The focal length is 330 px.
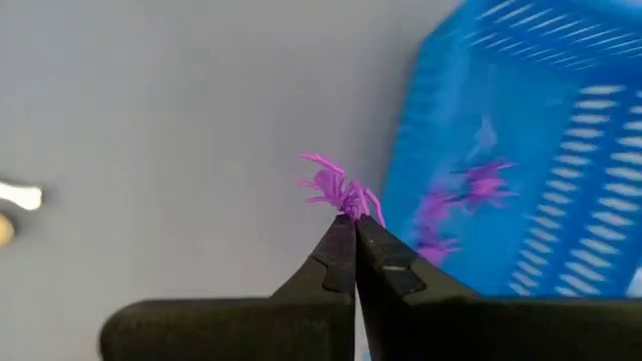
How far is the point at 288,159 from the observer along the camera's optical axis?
0.159 metres

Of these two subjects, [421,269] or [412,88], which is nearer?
[421,269]

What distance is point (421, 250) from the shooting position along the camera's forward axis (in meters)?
0.182

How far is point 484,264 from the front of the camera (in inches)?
7.53

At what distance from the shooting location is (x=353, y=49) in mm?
149

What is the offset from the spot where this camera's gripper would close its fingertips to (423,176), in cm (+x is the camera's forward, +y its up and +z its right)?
(0.5, 1.9, 2.5)

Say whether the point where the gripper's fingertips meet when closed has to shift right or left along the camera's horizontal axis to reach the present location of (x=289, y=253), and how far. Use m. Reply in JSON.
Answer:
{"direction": "left", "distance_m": 0.028}

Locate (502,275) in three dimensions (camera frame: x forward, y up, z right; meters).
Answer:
(0.195, -0.057, 0.107)

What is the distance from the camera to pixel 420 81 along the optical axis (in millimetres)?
140

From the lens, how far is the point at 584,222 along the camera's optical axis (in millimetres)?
158

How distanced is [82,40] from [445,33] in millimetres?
142

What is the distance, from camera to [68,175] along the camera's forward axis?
0.477 ft

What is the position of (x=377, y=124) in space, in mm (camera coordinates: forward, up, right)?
(161, 27, 27)

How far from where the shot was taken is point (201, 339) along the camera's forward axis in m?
0.036

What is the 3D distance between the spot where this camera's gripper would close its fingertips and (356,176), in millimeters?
61

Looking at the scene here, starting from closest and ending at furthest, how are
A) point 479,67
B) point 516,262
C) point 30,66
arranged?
point 30,66
point 479,67
point 516,262

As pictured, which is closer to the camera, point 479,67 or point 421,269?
point 421,269

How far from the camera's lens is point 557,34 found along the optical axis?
0.130 m

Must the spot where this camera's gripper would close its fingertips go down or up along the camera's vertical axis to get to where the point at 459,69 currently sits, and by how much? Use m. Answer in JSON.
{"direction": "up", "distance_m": 0.053}

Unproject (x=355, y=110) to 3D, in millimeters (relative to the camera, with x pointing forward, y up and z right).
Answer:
(157, 33, 16)

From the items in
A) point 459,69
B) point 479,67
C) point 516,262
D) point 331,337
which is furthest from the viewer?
point 516,262

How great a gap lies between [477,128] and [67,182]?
197 mm

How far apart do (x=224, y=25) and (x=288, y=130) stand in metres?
0.052

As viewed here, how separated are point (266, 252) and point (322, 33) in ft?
0.360

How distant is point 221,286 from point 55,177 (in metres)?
0.091

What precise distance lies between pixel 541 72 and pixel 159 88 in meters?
0.182

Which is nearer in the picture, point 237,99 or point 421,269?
point 421,269
